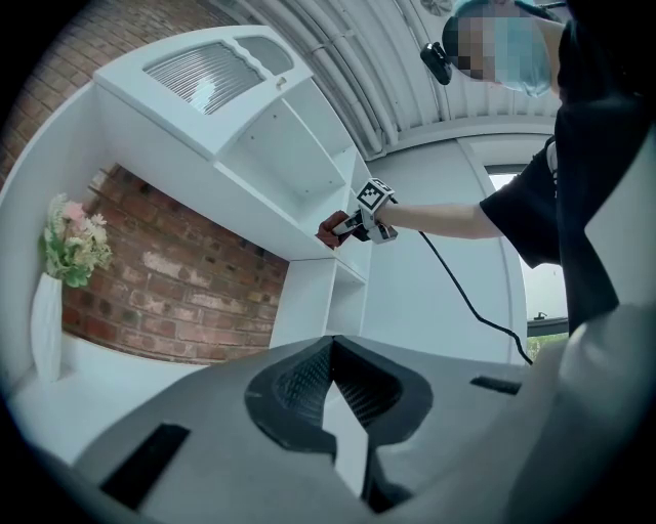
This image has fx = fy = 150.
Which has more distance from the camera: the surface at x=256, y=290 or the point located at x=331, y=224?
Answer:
surface at x=256, y=290
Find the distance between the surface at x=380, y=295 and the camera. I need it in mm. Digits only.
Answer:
1010
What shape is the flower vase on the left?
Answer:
Tall and slender
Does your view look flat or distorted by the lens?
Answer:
Distorted, with fisheye curving and dark corners
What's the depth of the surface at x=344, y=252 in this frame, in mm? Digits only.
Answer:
839
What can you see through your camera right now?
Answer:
Beyond my gripper, a masked person in dark clothing reaches toward a white shelving unit with a device on their hand, and a vase of flowers stands in front of a brick wall.
